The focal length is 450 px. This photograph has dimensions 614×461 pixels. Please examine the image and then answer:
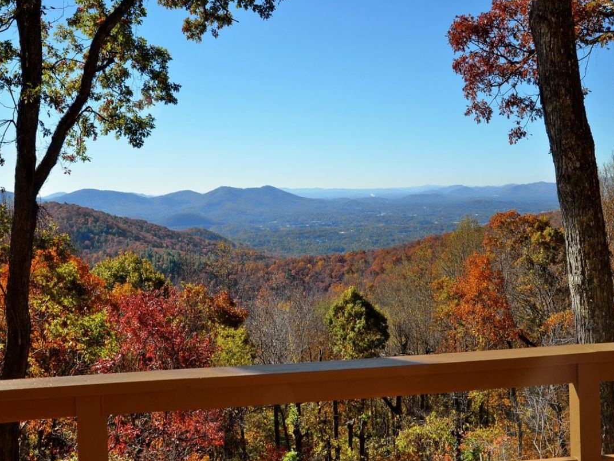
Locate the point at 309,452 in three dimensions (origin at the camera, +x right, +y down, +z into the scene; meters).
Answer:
(0.06, 6.89, 14.08)

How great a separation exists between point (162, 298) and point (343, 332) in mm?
6955

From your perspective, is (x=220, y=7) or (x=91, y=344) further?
(x=91, y=344)

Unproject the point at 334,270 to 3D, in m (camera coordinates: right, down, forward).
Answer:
(2.49, 3.64, 41.37)

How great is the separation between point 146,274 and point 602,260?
749 inches

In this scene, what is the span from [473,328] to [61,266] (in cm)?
1575

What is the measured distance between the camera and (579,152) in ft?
7.81

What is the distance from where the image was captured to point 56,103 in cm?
520

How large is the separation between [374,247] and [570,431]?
6674cm

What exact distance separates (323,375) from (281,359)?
15.6 meters

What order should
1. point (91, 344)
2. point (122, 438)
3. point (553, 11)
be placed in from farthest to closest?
1. point (91, 344)
2. point (122, 438)
3. point (553, 11)

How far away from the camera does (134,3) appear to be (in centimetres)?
534

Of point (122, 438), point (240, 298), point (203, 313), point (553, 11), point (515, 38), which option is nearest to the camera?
point (553, 11)

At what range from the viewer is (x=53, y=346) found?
8.19m

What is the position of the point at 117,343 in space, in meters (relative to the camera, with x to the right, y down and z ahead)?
(-3.69, 2.19, 8.82)

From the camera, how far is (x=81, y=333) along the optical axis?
817 centimetres

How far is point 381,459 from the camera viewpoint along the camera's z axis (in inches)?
499

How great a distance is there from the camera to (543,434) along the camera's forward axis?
423 inches

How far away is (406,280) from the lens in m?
28.9

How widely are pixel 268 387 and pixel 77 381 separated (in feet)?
1.55

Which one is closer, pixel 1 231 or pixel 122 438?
pixel 1 231

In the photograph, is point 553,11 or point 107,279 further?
point 107,279

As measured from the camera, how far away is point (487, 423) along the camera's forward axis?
18.2m
